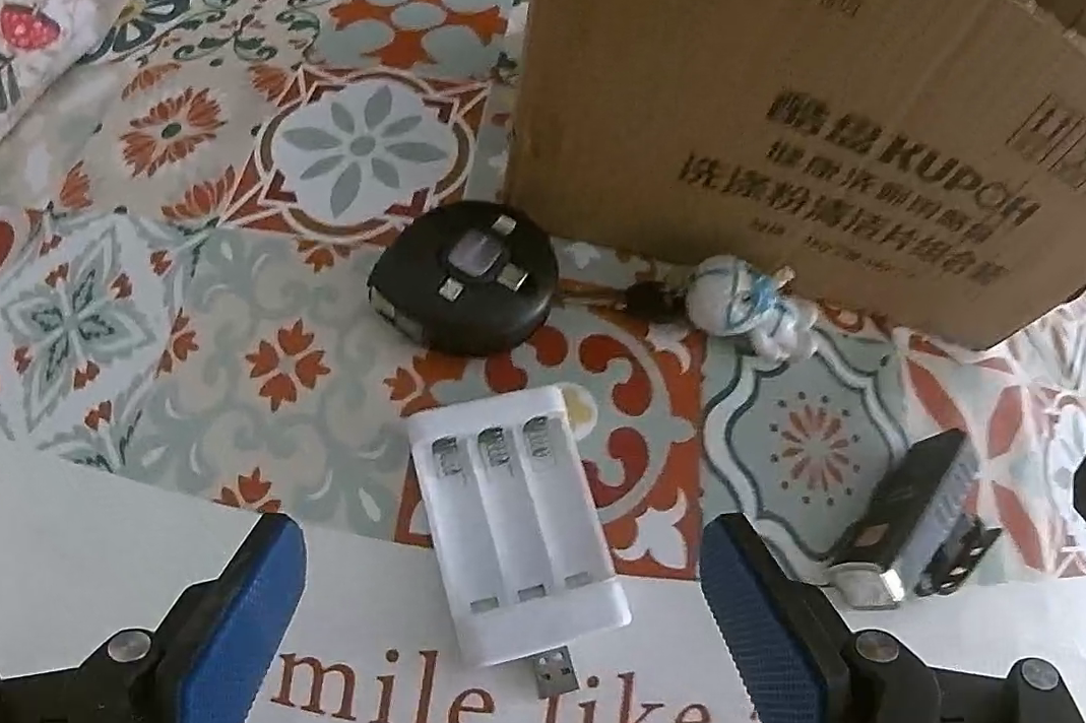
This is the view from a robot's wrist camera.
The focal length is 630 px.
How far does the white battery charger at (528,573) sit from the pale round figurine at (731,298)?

0.107 m.

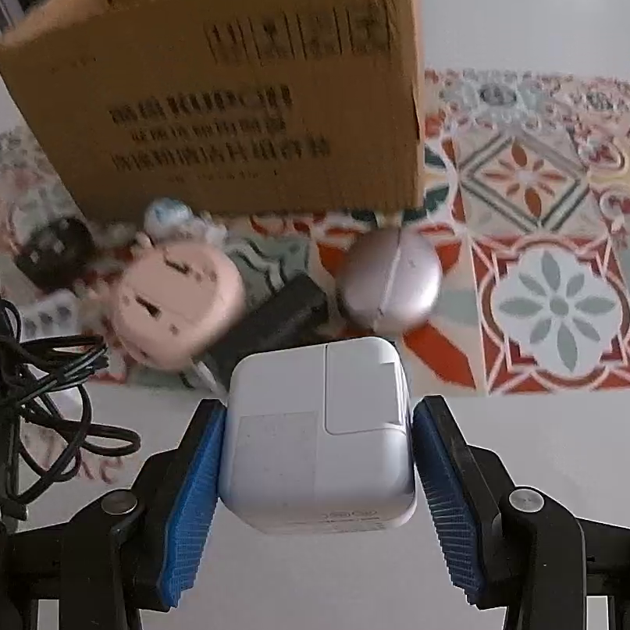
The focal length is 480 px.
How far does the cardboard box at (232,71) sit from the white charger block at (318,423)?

0.166 m.

